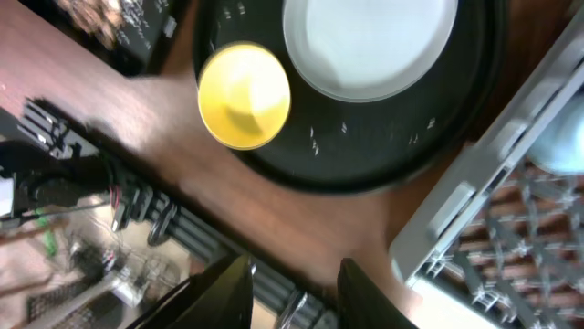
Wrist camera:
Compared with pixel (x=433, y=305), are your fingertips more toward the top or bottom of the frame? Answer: The fingertips are closer to the top edge than pixel (x=433, y=305).
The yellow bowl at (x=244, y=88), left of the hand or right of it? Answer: The answer is left.
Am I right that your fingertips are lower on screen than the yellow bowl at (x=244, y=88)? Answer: Yes.
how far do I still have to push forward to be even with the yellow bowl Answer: Close to 13.0 inches.
